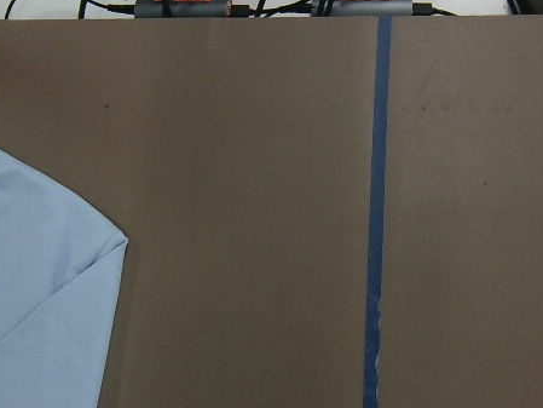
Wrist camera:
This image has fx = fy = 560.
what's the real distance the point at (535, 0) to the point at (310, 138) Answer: 26.5 centimeters
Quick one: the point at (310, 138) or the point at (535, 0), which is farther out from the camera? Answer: the point at (535, 0)
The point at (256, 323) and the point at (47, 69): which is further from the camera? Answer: the point at (47, 69)
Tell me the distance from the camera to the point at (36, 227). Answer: 42.8 centimeters
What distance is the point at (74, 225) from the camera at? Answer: 42.3 centimeters
